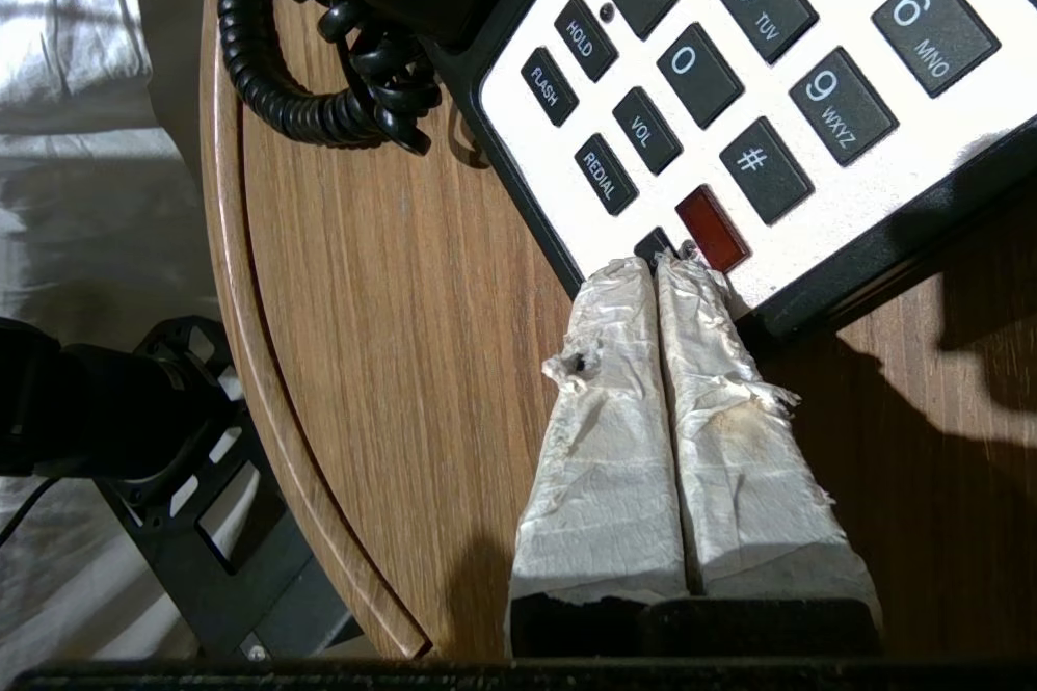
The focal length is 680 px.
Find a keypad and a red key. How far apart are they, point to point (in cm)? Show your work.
Keypad: at (758, 57), depth ≈ 10.8 cm
Red key: at (713, 229), depth ≈ 11.8 cm
Difference across the image ≈ 2.7 cm
Depth difference = 11.8 − 10.8 = 1.0 cm
Straight-line distance = √(difference across the image² + depth difference²) = √(2.7² + 1.0²) = 2.9 cm
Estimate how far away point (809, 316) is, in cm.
11.1
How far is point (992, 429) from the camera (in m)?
0.130
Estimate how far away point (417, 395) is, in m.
0.226
